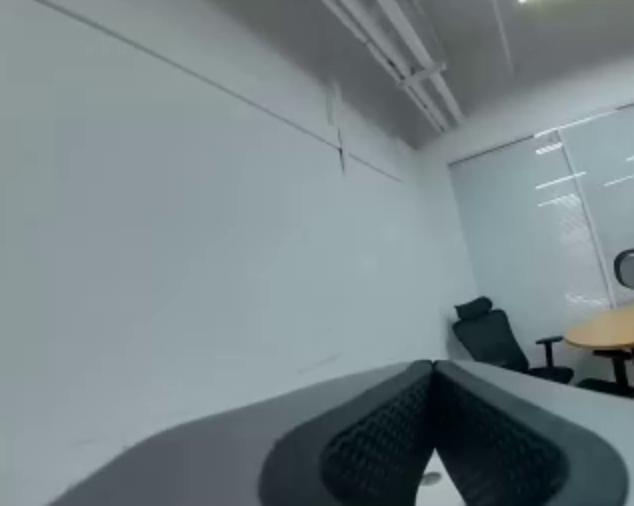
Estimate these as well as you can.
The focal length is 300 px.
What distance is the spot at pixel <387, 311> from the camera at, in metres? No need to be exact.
1.53
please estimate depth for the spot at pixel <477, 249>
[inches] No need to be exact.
86
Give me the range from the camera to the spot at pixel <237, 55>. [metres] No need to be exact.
1.03
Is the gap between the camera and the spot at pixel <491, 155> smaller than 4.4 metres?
yes
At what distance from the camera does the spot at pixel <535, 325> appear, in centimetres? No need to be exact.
187
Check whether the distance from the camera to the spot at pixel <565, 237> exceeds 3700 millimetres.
no
